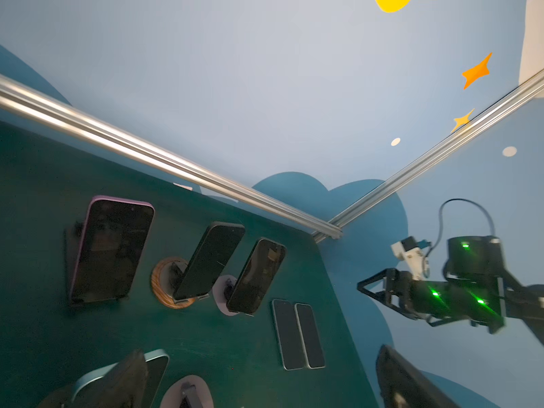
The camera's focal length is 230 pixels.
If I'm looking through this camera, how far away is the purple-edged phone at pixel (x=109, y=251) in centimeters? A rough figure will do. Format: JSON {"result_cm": 27}
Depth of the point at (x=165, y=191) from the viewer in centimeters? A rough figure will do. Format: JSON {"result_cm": 51}
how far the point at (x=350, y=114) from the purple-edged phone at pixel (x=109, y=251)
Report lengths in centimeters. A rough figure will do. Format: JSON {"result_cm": 54}
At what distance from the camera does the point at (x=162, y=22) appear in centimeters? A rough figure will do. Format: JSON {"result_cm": 34}
